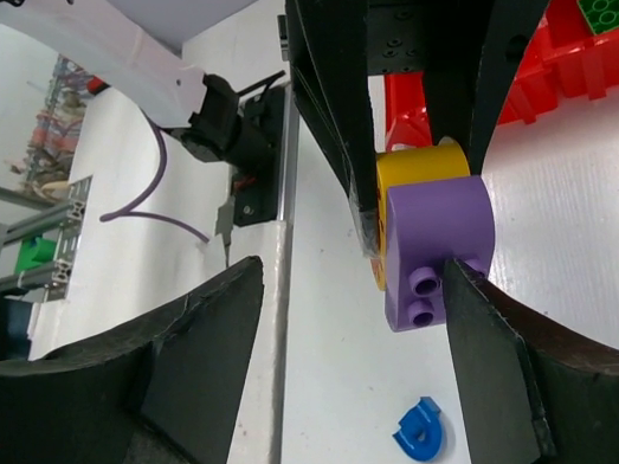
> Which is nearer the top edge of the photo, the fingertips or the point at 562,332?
the fingertips
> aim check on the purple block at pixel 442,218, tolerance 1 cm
no
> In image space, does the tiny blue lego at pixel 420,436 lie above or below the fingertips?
below
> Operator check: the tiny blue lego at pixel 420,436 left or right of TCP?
right
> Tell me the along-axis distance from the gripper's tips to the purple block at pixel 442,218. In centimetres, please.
about 1 cm
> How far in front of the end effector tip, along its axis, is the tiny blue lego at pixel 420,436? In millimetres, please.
about 24 mm
